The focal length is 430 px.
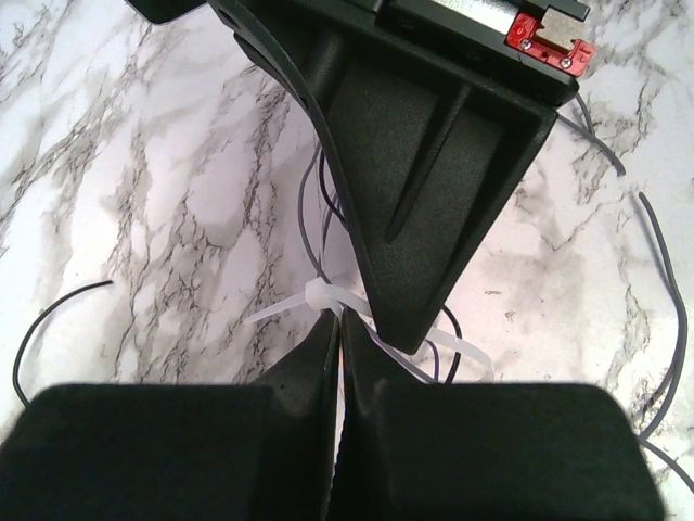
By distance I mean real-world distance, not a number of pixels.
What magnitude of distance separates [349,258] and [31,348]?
0.716 ft

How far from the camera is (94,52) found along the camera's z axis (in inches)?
14.27

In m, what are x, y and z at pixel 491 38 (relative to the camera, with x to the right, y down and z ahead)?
(0.034, -0.052, 0.098)

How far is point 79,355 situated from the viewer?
26.9 cm

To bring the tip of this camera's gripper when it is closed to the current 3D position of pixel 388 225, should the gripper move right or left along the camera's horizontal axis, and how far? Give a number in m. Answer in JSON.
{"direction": "right", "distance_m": 0.019}

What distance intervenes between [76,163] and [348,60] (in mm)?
293

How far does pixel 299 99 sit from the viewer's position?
12.2 cm

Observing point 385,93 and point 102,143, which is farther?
point 102,143

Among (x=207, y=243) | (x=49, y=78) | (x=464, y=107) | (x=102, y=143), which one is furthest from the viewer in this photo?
(x=49, y=78)

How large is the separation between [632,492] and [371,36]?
10.9 cm

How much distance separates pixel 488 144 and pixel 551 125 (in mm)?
18

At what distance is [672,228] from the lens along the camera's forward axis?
0.226 meters

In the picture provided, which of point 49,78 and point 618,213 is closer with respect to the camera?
point 618,213

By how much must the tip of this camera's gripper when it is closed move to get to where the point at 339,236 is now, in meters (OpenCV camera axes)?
(0.002, -0.034, 0.112)

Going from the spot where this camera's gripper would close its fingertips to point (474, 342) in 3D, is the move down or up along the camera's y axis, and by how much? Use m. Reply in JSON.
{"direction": "down", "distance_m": 0.025}

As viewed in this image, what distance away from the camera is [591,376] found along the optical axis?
210 mm

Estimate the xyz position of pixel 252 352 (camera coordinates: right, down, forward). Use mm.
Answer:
(-55, 53, 248)

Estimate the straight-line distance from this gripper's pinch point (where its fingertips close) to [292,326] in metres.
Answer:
0.104

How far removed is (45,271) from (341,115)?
27.6 cm

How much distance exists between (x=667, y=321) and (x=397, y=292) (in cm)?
16.9

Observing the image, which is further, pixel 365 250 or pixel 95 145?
pixel 95 145

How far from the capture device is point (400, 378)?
0.086 m

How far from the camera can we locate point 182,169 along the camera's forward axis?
302 mm

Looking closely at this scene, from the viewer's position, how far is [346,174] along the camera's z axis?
0.126 metres

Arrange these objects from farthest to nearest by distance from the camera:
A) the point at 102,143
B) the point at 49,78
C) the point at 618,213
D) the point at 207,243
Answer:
the point at 49,78, the point at 102,143, the point at 207,243, the point at 618,213

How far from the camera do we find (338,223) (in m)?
0.265

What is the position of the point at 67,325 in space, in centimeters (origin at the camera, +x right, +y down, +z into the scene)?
(-18.4, 4.2, 27.8)
